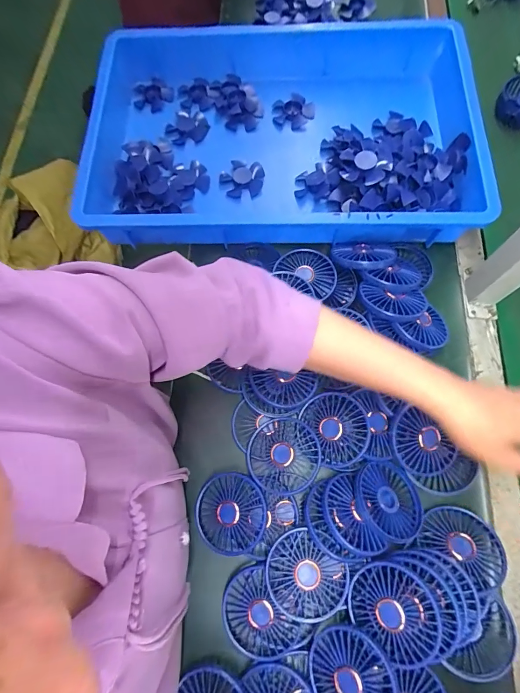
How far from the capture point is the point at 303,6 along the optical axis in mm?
658

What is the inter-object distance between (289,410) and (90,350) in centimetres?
27.0

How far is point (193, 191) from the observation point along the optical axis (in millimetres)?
561

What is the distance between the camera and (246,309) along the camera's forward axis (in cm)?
31.8

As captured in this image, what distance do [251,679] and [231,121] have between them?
75.6 centimetres

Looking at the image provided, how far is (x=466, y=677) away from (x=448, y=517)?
5.61 inches

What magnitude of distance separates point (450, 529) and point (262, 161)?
56.9 cm

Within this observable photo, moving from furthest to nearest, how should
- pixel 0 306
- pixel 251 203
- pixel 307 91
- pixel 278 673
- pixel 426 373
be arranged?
1. pixel 307 91
2. pixel 251 203
3. pixel 278 673
4. pixel 426 373
5. pixel 0 306

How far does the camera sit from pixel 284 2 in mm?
693

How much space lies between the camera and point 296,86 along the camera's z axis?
0.61 meters

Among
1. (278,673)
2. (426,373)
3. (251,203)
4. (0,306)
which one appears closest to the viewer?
(0,306)

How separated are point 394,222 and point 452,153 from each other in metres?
0.16

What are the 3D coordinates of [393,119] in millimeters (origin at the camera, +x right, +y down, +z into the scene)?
(218, -372, 585)

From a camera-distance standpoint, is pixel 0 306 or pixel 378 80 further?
pixel 378 80

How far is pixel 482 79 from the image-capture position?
849 millimetres

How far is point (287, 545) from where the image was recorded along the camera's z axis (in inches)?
15.68

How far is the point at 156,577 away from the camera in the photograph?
0.30 meters

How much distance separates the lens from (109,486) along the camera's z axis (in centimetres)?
26.1

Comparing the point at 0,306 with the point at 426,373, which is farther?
the point at 426,373

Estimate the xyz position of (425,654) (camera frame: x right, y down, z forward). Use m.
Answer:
(0.152, 0.285, 0.330)

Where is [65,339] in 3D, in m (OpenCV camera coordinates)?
(-0.118, -0.004, 0.218)

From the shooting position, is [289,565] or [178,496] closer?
[178,496]

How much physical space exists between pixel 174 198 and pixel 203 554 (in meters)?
0.53
